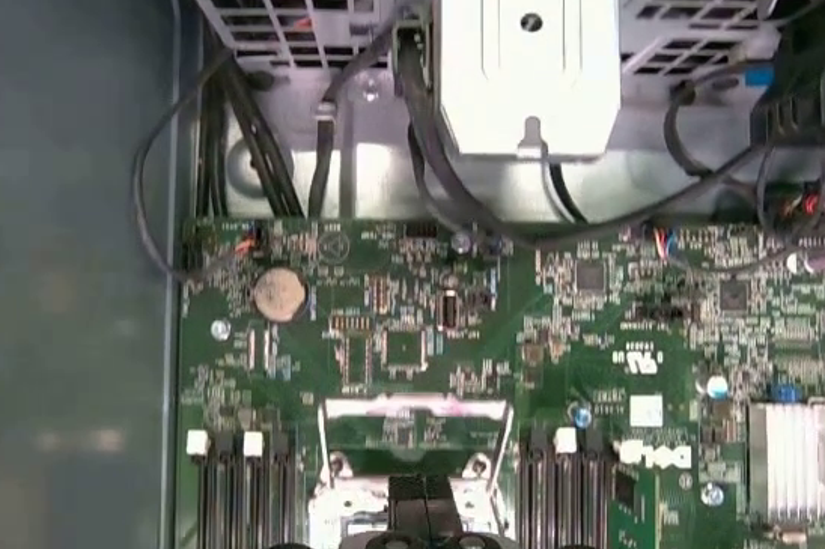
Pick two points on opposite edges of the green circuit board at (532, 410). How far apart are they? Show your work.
Physical size: about 22.5 cm
Edge pixels: (179, 399), (745, 417)
Apparent size = sqrt((745 - 179)^2 + (417 - 399)^2) = 566 px
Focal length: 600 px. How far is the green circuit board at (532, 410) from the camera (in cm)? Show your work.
Distance from the camera = focal length * physical size / apparent size = 600 * 22.5 / 566 = 23.9 cm
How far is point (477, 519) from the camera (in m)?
0.220
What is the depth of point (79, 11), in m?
0.160
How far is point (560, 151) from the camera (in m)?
0.157
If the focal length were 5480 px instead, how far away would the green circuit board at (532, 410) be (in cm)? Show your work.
Distance from the camera = focal length * physical size / apparent size = 5480 * 22.5 / 566 = 217.8 cm
